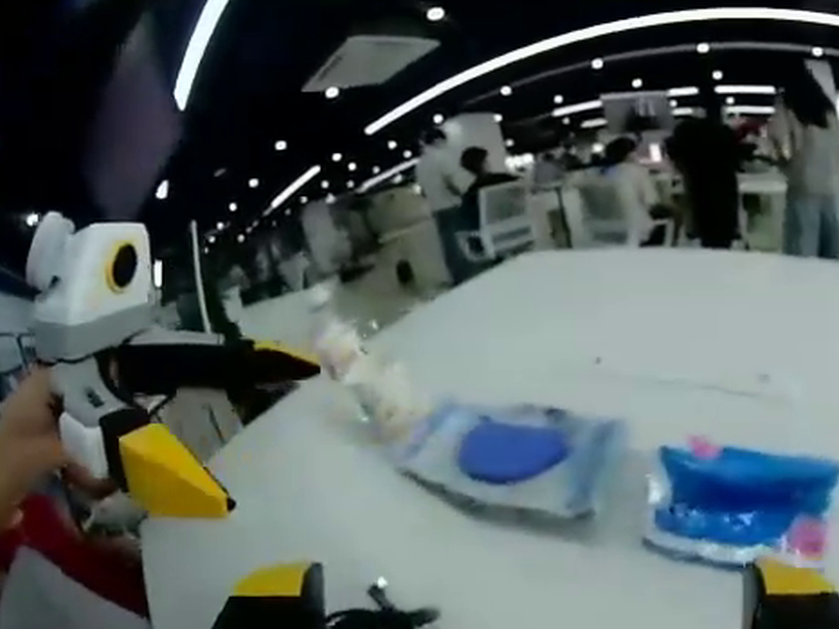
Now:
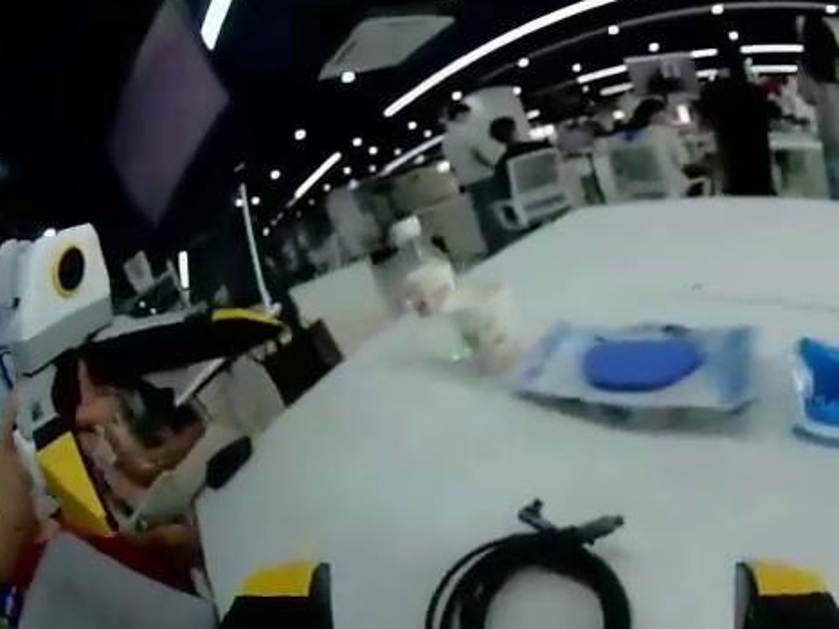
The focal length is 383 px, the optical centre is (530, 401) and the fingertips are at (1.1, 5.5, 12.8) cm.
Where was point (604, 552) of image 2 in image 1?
out of view
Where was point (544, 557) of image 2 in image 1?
out of view
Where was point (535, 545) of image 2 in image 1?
[377, 619]
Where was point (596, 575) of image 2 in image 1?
out of view
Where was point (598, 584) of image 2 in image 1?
out of view
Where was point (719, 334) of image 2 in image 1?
[589, 426]
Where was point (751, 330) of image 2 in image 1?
[621, 425]
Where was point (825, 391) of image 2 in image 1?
[687, 500]
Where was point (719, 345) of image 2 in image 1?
[586, 438]
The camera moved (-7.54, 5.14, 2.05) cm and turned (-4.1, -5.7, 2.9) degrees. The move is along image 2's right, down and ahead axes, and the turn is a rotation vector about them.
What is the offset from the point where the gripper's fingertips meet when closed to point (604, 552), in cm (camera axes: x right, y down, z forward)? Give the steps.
Same point in image 1: out of view, so can't triangulate
Estimated depth ≈ 19.9 cm
Right of the camera ≈ 4.1 cm
Down from the camera ≈ 8.4 cm
From the fingertips = (right, down, depth) - fingertips = (4.1, 8.4, 19.9) - (1.1, 5.5, 12.8) = (3.0, 2.9, 7.1) cm
Would the fingertips close on that exact spot? no
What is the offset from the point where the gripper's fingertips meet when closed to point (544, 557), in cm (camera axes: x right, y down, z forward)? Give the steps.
Same point in image 1: out of view, so can't triangulate
Estimated depth ≈ 19.5 cm
Right of the camera ≈ 0.8 cm
Down from the camera ≈ 8.5 cm
From the fingertips = (right, down, depth) - fingertips = (0.8, 8.5, 19.5) - (1.1, 5.5, 12.8) = (-0.3, 3.0, 6.7) cm
Would the fingertips close on that exact spot? no
